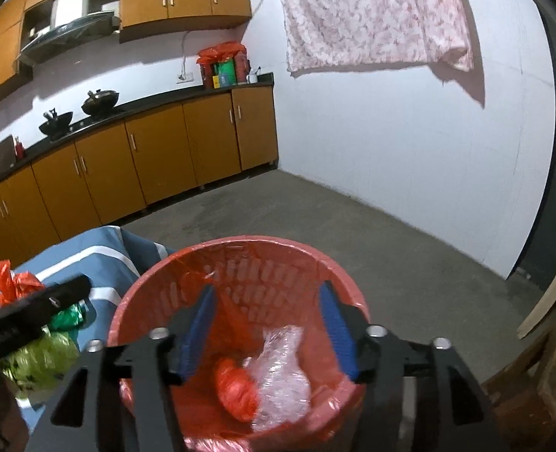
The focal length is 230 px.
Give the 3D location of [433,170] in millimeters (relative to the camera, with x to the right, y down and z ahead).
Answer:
(762, -274, 936)

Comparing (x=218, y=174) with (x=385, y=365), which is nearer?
(x=385, y=365)

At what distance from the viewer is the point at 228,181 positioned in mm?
1902

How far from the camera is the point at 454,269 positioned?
0.849 m

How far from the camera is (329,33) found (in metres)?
0.990

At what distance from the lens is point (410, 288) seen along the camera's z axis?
2.659 feet

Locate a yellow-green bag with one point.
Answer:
[39, 357]

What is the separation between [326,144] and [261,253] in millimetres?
1334

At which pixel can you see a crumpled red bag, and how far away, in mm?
[237,393], 277 mm

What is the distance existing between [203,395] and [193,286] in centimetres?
16.5

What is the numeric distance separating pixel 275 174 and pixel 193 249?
5.612 ft

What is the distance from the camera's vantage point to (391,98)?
0.946 metres

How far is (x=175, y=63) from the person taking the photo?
1.554 meters

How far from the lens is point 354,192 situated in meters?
1.446

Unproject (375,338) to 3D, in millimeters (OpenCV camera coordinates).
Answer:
(36, 41, 74)

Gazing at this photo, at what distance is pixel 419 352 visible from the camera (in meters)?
0.071

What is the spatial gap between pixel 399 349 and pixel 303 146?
1.731m

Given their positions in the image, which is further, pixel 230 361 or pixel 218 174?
pixel 218 174

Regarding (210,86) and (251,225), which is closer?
(251,225)
